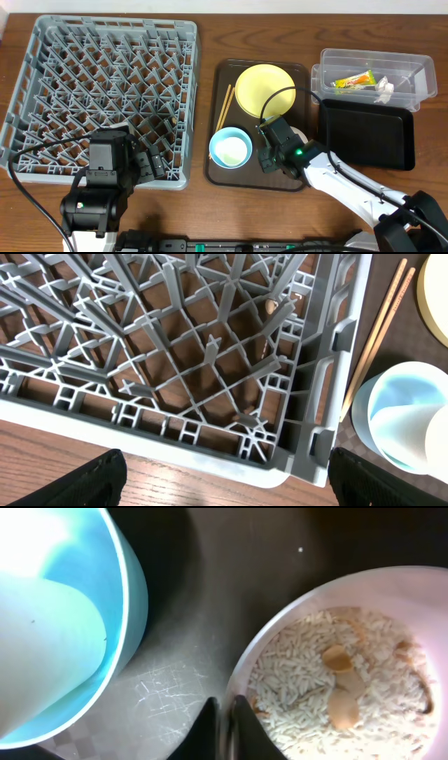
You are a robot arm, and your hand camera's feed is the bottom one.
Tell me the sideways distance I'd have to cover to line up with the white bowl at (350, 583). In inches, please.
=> About 2.3 inches to the right.
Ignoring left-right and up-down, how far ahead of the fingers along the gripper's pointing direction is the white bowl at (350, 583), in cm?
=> 2.9 centimeters along the approach axis.
